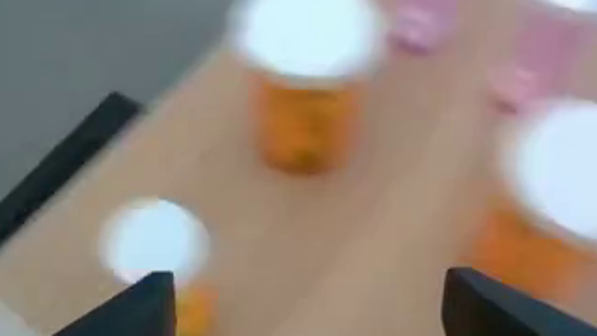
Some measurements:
### If a tape measure were stretched from the white cap seen at (308, 25) to the small orange medicine bottle seen at (155, 241), which way would it unroll in the image, right or left?
Left.

### Switching this landscape shot to portrait by rotating it 90 degrees to the left, is the small orange medicine bottle seen at (155, 241) above or below the white cap seen at (308, 25)?
Below.

### If objects were handed over in order from the top of the image to the bottom, which of the small orange medicine bottle seen at (155, 241) or the white cap seen at (308, 25) would be handed over last?
The small orange medicine bottle.

